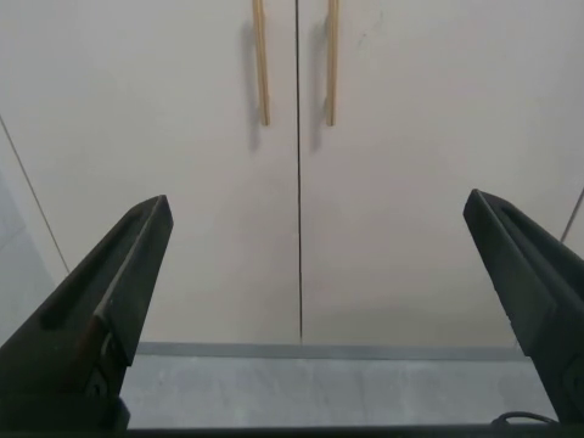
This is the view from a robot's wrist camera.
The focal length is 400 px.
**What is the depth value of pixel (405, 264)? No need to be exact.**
Somewhere near 62 cm.

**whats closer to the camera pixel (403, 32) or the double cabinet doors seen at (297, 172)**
Pixel (403, 32) is closer.

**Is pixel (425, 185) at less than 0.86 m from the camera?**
Yes

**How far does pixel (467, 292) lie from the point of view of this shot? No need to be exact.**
Around 65 cm.

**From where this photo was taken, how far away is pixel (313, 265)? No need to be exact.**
Estimated at 63 cm.

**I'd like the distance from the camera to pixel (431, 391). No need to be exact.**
The depth is 76 cm.

